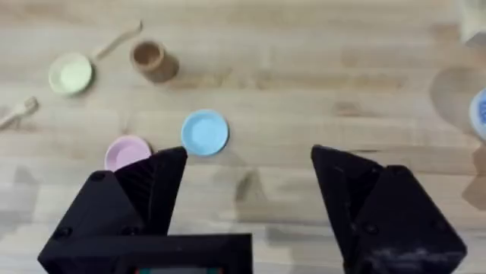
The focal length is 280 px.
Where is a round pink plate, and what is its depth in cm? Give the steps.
Pixel: (127, 152)
Endpoints: (105, 159), (146, 142)
Size in the image = √((146 − 105)² + (159 − 142)²) = 44 px
True size ≈ 7.3 cm
Depth = focal length × true size / size in the image = 280 × 7.3 / 44 = 46.5 cm
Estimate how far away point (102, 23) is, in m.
0.538
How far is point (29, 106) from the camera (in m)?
0.505
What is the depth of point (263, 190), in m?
0.447
